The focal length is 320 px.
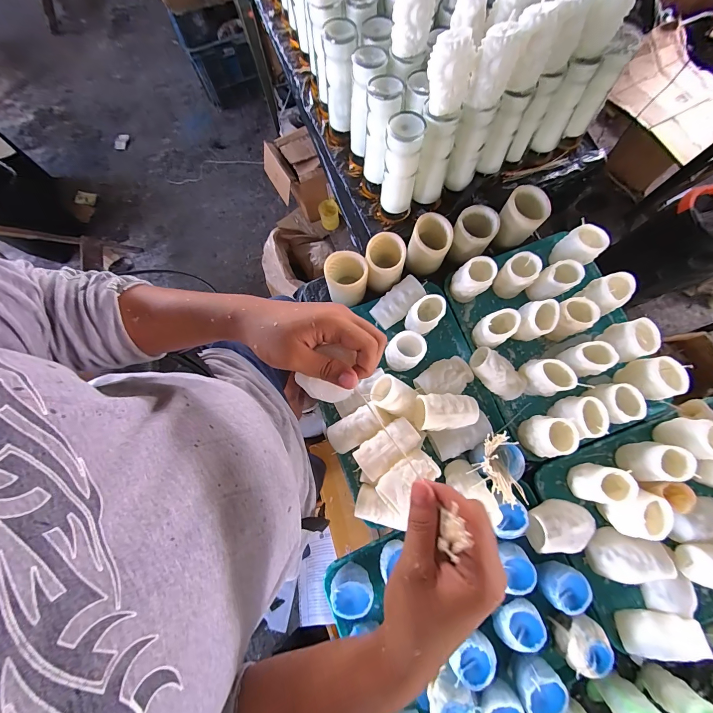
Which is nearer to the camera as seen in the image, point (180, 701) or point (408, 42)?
point (180, 701)

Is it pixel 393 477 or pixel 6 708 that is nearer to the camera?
pixel 6 708

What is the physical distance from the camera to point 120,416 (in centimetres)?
25.8

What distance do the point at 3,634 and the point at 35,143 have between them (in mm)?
2274

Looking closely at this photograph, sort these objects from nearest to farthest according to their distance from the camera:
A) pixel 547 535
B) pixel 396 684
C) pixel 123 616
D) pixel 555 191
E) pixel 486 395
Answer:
1. pixel 123 616
2. pixel 396 684
3. pixel 547 535
4. pixel 486 395
5. pixel 555 191

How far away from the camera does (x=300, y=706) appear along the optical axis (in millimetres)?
261

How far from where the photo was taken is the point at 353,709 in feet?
0.804

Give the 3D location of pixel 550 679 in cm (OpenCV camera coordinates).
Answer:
(30.9, 51.5, 51.5)

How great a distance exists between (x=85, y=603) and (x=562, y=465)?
0.748m

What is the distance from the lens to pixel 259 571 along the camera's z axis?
30.8 centimetres

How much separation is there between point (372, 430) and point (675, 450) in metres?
0.527

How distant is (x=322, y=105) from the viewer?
2.640ft

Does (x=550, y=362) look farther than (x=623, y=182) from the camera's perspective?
No

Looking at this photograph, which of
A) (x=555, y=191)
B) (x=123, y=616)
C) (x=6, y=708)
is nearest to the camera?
(x=6, y=708)

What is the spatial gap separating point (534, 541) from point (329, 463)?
0.571 metres

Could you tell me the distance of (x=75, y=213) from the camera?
58.37 inches

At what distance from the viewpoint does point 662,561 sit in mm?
551

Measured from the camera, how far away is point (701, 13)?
1573 mm

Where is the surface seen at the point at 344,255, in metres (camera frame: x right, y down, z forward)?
(-0.024, -0.203, 0.650)

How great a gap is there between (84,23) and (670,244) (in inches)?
108.25

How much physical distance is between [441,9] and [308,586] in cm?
149.4

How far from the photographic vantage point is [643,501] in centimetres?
55.1

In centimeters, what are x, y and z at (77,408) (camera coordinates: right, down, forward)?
(-19.2, 3.6, 22.2)
